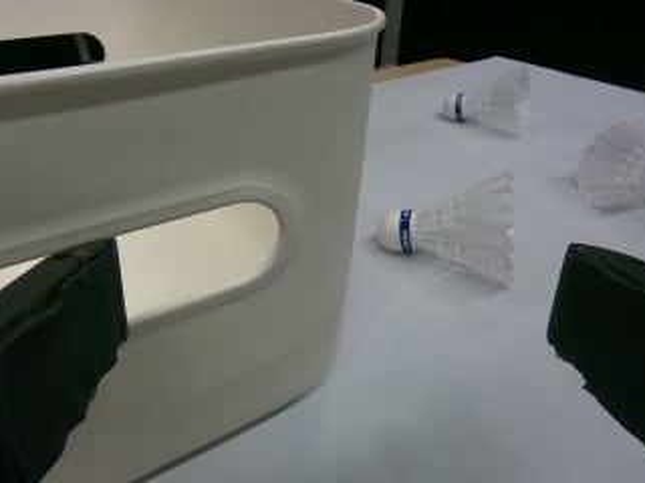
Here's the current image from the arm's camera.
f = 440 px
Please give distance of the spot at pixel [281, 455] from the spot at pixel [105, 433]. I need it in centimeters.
roughly 6.9 cm
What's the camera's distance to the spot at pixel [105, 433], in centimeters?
roughly 13.9 cm
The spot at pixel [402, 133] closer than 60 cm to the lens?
yes
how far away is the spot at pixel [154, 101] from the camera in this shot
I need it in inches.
roughly 3.9 in
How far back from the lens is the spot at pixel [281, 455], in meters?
roughly 0.174 m
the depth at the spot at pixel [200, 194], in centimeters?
roughly 11.9 cm
